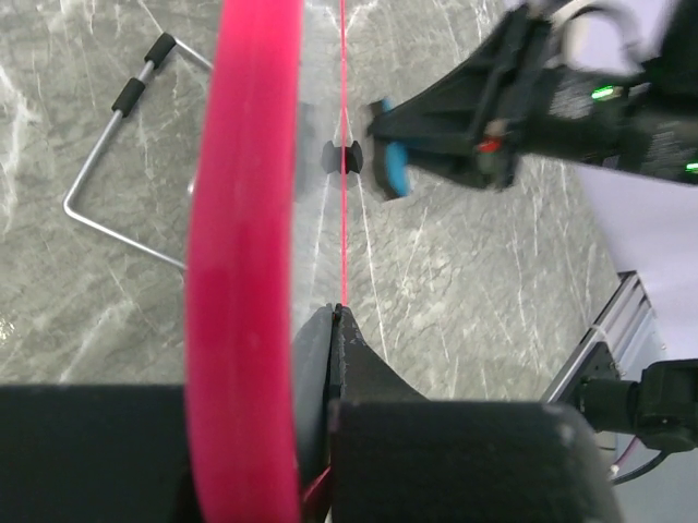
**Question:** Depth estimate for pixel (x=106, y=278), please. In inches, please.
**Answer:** ~10.5 inches

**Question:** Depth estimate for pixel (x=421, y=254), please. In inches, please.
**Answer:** ~16.9 inches

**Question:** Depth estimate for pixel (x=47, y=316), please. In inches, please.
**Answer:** ~9.7 inches

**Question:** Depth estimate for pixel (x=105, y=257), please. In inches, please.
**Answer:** ~10.6 inches

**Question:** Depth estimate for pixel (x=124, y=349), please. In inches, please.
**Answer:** ~10.5 inches

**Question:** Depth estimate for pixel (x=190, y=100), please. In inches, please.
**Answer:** ~12.5 inches

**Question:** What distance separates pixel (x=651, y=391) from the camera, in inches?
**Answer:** ~17.9 inches

